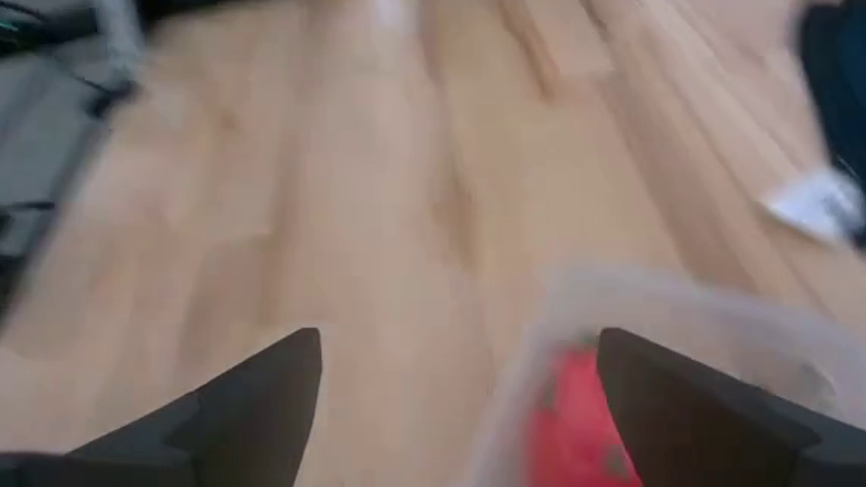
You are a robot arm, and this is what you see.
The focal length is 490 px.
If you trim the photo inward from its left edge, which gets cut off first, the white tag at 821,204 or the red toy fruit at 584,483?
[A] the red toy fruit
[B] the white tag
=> A
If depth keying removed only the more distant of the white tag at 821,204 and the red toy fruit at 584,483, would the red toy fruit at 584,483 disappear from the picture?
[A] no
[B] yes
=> A
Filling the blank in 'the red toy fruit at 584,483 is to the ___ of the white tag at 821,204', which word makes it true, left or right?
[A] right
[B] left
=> B
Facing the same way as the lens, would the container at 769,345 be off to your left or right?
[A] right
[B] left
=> A
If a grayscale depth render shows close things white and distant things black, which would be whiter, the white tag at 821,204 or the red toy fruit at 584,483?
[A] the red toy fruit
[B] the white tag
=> A
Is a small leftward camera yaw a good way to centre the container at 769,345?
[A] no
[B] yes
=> A
